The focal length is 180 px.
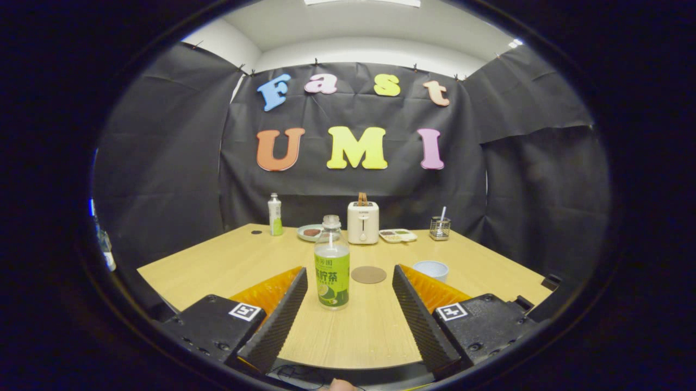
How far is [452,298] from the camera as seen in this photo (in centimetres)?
7.9

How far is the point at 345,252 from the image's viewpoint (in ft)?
0.848

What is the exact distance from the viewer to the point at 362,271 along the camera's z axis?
1.419 ft

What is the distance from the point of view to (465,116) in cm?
95.3

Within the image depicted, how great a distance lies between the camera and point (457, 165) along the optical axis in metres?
0.968

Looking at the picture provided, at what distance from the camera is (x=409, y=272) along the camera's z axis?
0.421 feet

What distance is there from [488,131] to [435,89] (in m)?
0.539

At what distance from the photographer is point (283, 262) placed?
18.05 inches

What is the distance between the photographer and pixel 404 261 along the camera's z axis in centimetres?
48.9

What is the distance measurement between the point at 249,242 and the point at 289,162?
576mm

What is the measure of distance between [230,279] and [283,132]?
3.207 ft

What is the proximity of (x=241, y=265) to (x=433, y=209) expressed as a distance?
3.271ft

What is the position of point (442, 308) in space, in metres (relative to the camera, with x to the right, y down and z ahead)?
(0.048, 0.068, 0.066)

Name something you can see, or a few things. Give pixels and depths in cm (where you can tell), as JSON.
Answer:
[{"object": "round brown coaster", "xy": [368, 273], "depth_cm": 41.4}, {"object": "clear bottle", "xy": [331, 266]}, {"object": "white toaster", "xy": [363, 222], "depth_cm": 65.9}, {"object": "wooden table", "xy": [217, 260], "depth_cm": 38.3}, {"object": "divided tray", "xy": [398, 235], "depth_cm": 74.0}, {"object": "wire holder", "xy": [439, 228]}]

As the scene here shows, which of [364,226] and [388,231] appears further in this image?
[388,231]

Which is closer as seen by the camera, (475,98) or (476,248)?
(476,248)

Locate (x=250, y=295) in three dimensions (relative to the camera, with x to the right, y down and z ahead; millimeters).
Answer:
(-68, 74, 83)
